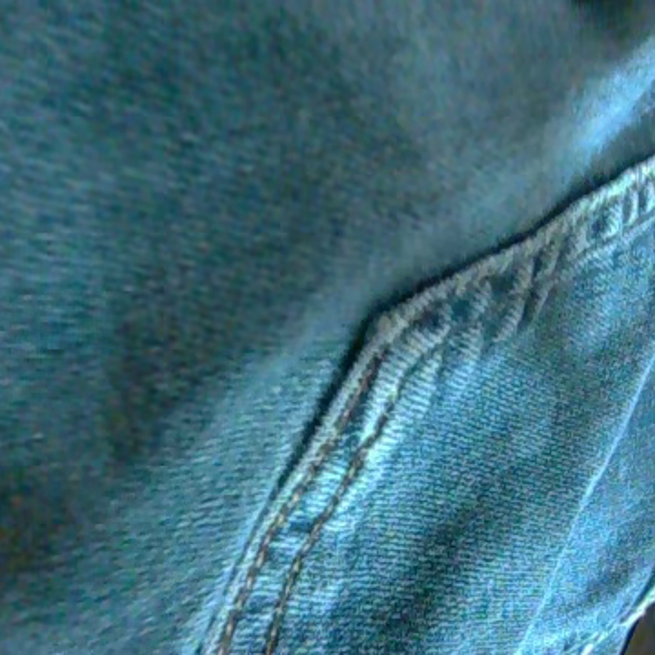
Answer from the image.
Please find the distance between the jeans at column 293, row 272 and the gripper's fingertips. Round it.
6 centimetres
